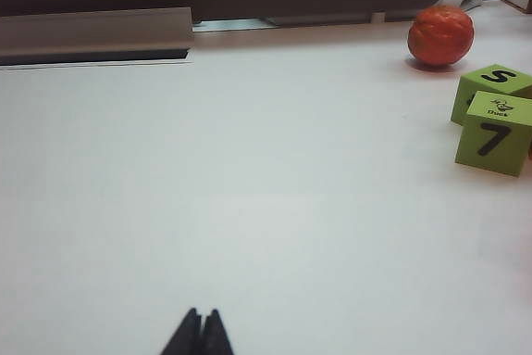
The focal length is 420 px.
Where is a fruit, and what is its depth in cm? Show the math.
Position in the image: (440, 31)
Opposite edges: (440, 6), (440, 65)
Size in the image = 65 - 6 = 59 px
Actual size ≈ 7.1 cm
Depth = focal length * actual size / size in the image = 420 * 7.1 / 59 = 50.5 cm
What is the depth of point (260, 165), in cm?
38.9
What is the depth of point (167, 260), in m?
0.30
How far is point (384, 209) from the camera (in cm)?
32.7
